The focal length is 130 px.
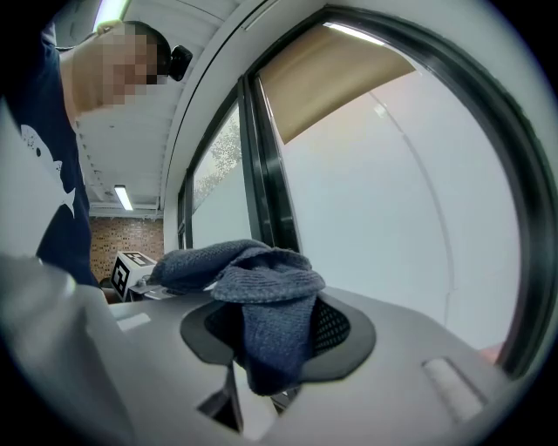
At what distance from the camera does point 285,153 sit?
1.692ft

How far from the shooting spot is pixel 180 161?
1.639 metres

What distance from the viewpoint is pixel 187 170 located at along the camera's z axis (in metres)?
1.823

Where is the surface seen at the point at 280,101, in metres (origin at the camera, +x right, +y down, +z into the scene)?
(0.005, -0.564, 0.509)

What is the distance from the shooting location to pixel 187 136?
4.221 feet

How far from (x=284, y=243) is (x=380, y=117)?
0.524 metres

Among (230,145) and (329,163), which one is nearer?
(329,163)

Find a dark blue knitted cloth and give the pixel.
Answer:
(262, 300)

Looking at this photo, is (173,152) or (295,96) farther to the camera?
(173,152)

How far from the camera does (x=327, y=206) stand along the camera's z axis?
1.302 feet

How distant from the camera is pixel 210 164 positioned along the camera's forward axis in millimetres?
1215

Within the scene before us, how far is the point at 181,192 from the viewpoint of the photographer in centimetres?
225.2

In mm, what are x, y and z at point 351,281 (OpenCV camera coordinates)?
(211, 184, 334)

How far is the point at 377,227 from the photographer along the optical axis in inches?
11.74

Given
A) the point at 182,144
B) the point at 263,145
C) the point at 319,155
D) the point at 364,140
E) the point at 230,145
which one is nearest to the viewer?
the point at 364,140

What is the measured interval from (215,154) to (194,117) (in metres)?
0.581

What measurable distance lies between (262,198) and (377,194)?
0.397 metres

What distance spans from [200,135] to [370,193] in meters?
1.872
